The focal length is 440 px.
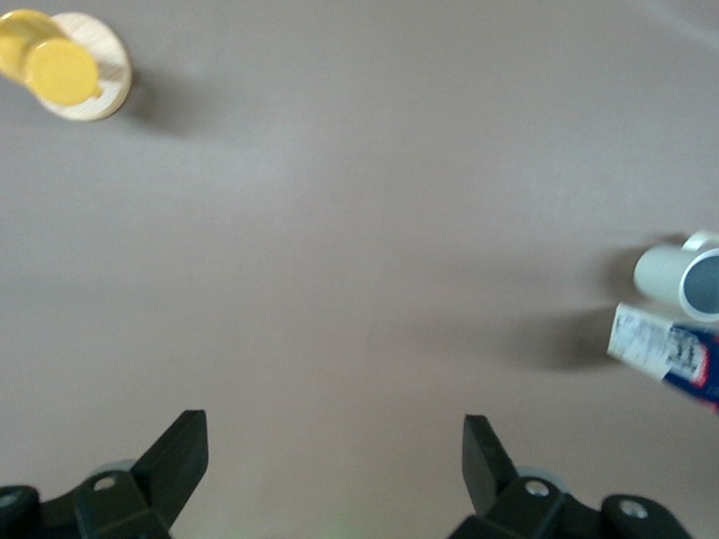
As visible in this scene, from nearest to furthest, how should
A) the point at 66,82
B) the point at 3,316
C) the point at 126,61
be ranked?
the point at 66,82 < the point at 126,61 < the point at 3,316

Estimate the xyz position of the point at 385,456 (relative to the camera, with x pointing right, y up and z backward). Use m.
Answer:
(0.034, -0.274, -0.654)

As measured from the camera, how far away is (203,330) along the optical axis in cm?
62.5

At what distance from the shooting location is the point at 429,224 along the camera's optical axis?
599 millimetres

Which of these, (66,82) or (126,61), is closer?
(66,82)

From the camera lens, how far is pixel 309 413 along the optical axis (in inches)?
25.34

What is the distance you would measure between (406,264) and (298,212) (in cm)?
16.5

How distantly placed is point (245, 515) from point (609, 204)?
2.317ft

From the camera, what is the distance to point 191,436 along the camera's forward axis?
13.8cm

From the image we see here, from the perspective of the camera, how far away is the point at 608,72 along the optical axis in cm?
56.6

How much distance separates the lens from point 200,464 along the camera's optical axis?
14.8cm

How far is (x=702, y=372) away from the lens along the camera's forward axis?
1.550ft

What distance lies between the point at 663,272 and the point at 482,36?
38.1 centimetres

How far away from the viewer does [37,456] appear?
2.154 feet

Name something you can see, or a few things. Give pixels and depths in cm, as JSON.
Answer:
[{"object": "cup", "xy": [685, 280], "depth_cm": 53.3}, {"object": "milk", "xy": [674, 354], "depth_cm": 51.2}]

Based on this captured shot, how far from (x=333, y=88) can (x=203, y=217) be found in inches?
9.73

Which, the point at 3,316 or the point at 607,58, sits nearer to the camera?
the point at 607,58

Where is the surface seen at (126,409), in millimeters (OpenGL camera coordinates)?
(-353, -201, -644)
